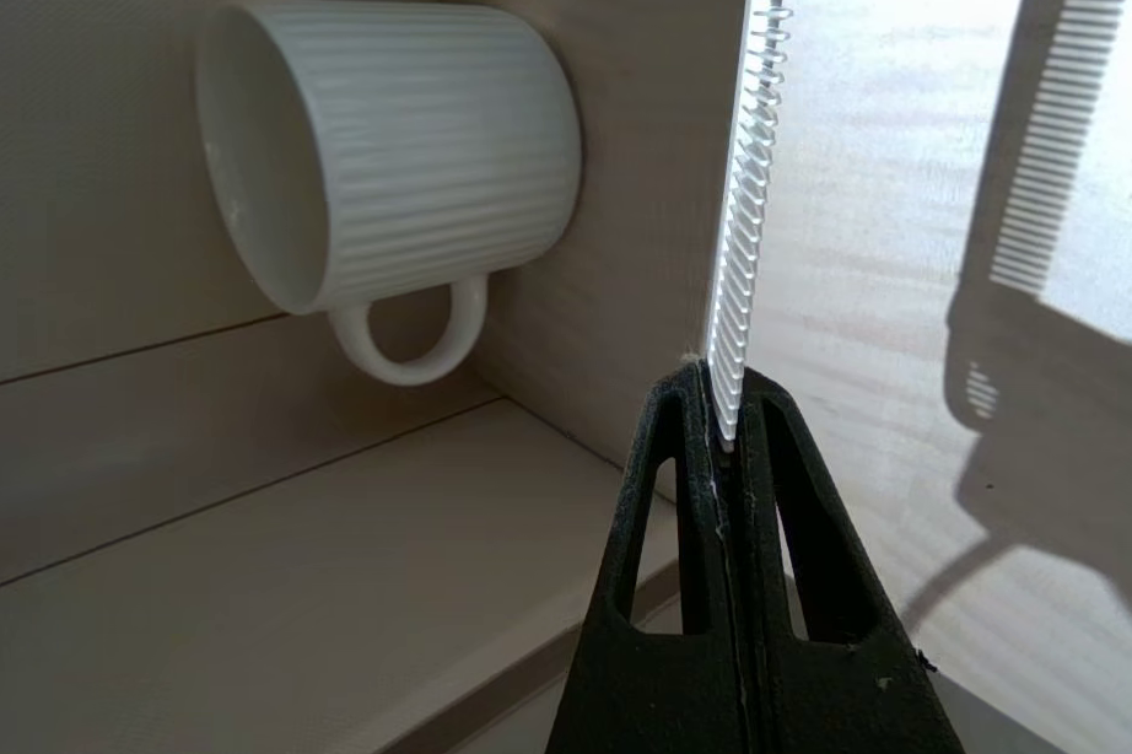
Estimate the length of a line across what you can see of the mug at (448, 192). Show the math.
Actual size ≈ 12.3 cm
Edge pixels: (214, 192), (578, 192)
Size in pixels = 578 − 214 = 364 px
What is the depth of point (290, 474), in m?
0.299
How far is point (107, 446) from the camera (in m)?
0.267
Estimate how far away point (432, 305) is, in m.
0.316
